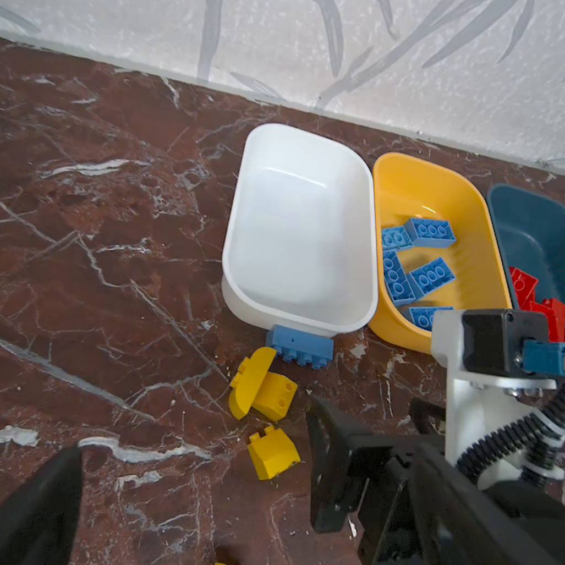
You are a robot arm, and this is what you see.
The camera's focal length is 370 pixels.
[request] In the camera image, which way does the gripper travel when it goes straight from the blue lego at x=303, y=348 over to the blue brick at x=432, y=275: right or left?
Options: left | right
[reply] right
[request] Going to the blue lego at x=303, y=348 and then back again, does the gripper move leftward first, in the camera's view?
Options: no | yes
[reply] no
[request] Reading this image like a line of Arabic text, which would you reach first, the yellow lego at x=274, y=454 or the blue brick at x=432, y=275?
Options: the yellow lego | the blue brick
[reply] the blue brick
